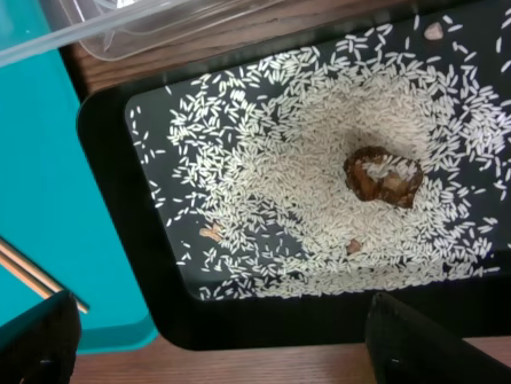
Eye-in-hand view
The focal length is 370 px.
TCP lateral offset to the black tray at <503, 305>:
Right 17 cm.
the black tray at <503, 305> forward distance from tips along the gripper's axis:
10 cm.
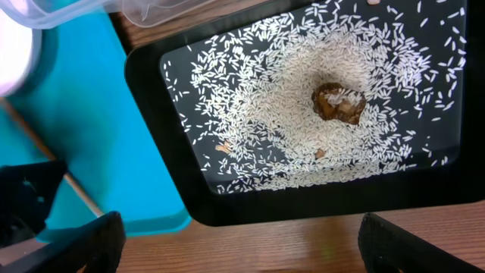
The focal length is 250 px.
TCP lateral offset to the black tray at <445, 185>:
Right 18 cm.
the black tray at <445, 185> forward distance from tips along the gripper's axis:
11 cm.
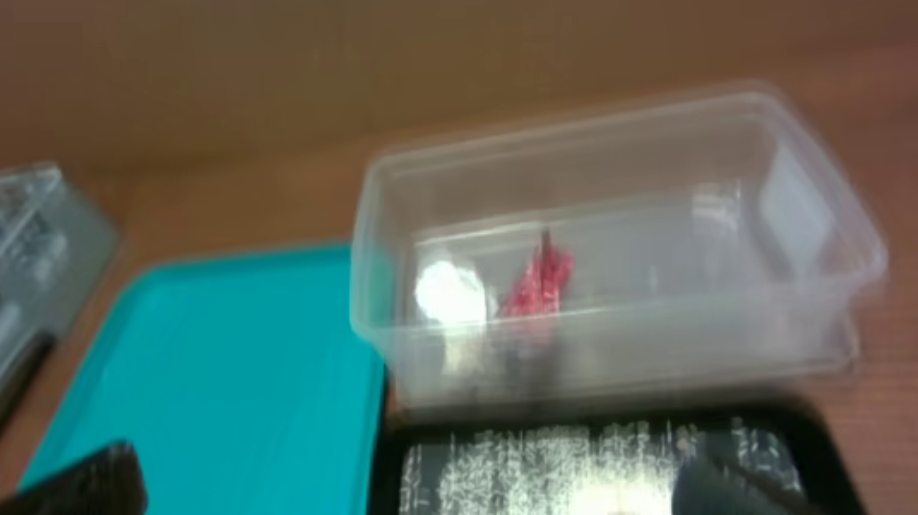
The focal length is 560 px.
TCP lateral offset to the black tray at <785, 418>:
Right 24 cm.
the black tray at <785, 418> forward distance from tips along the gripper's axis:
21 cm.
